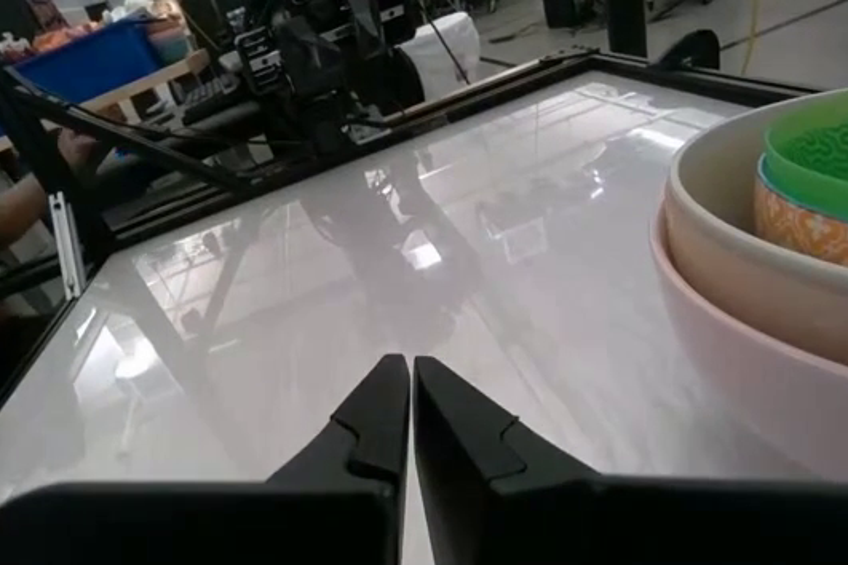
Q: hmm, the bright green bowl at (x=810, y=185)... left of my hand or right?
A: right
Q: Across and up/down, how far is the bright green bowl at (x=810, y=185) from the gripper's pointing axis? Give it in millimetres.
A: right 139 mm, up 29 mm
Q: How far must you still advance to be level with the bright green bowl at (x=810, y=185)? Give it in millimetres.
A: 74 mm
